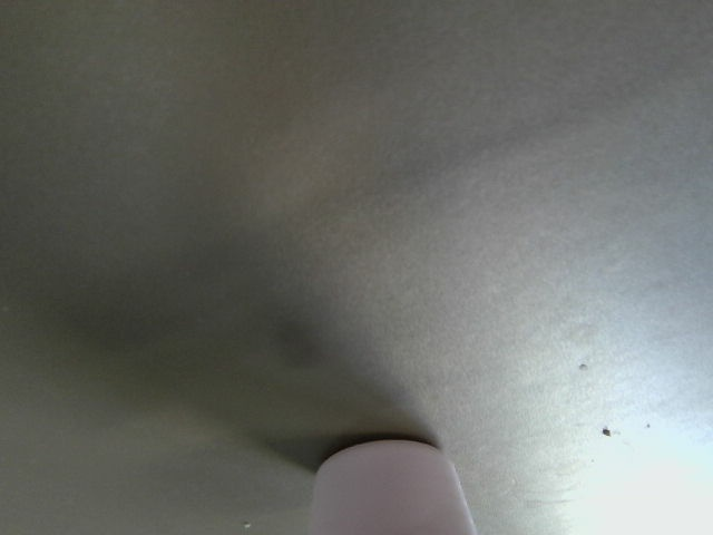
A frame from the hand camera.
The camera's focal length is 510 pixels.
1. point [11, 41] further from lens than point [154, 346]
Format: JSON
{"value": false}
2. Next: point [339, 184] or point [159, 291], which is closer to the camera? Format: JSON
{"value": "point [339, 184]"}
3. Where along the depth axis is point [46, 227], counting from the camera in mm? A rough figure will do. Format: JSON
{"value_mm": 112}
4. i need the depth for point [430, 133]
Report lengths in mm. A rough figure will do. Format: JSON
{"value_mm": 100}
